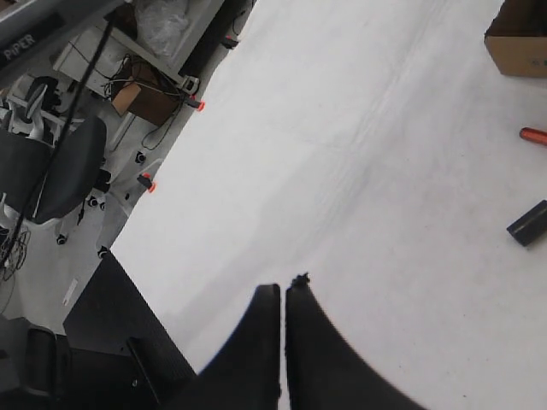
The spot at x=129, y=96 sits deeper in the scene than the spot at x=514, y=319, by 2.367m.
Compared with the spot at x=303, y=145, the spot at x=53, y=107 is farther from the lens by 3.025m.
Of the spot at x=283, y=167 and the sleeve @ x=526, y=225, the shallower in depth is the sleeve @ x=526, y=225.
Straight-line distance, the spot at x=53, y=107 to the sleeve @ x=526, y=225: 3.906m.
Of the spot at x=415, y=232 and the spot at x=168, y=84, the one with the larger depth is the spot at x=168, y=84.
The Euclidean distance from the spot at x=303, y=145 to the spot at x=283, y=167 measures 0.039m.
